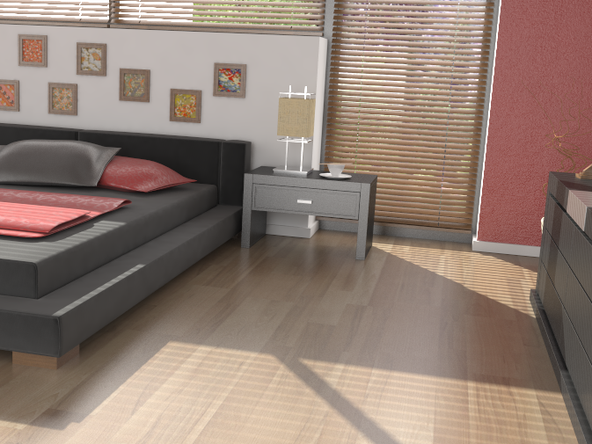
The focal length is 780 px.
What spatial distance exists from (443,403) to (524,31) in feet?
8.84

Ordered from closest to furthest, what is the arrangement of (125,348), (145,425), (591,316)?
(145,425) < (591,316) < (125,348)

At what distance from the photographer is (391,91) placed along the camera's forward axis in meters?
4.79

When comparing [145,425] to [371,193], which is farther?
[371,193]

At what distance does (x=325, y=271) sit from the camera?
3983mm

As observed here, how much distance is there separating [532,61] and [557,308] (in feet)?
6.40

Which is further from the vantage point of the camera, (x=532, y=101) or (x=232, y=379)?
(x=532, y=101)

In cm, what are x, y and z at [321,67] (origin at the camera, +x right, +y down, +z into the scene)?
(15, -93, 471)

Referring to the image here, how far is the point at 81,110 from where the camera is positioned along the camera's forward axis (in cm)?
492

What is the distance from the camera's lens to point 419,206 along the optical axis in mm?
4885

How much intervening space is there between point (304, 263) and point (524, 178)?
4.69 feet

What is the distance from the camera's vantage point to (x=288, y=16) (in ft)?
15.9

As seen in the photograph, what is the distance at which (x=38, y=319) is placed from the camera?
246 cm

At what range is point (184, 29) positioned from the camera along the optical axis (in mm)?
4967

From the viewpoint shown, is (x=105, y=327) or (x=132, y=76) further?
(x=132, y=76)

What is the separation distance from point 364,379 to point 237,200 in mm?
2210

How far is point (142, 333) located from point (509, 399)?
1.31m

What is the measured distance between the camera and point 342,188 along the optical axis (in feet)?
13.9

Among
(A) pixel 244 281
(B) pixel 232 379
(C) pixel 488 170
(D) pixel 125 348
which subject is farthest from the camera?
(C) pixel 488 170

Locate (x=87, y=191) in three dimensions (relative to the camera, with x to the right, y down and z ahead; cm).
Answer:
(-111, -16, 412)

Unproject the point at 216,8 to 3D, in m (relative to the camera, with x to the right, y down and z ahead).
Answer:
(-0.50, -1.35, 4.92)

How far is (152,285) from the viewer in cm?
321

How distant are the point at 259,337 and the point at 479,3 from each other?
2.70m
